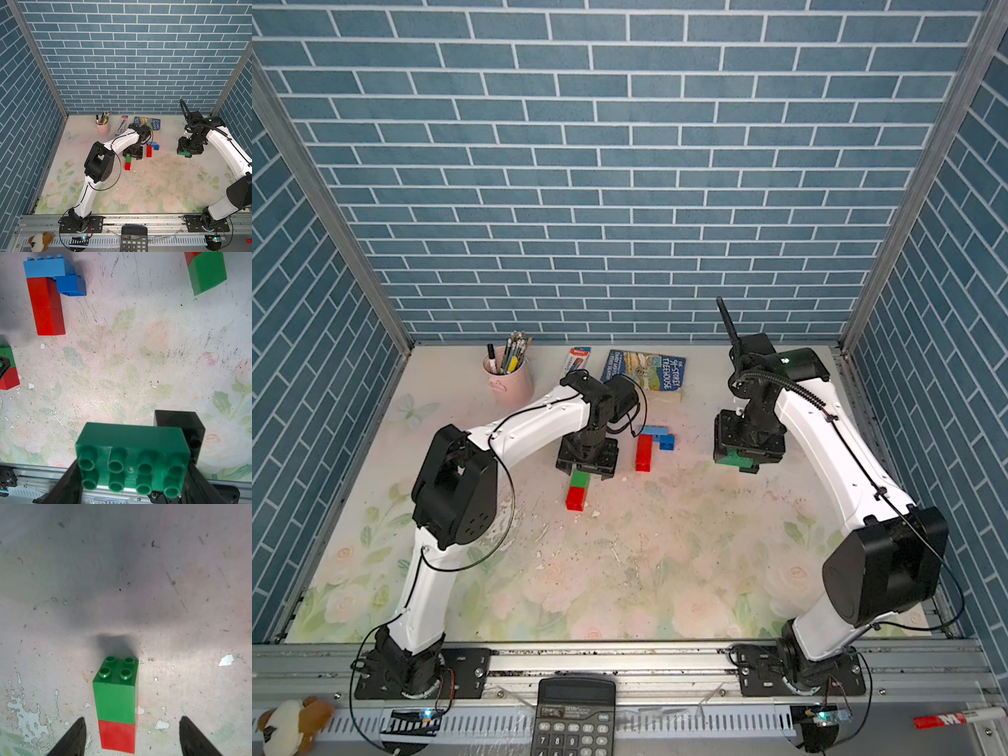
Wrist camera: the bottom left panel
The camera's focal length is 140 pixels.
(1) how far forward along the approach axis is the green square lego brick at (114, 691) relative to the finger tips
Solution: 0.011 metres
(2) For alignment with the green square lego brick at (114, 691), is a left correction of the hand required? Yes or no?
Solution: Yes
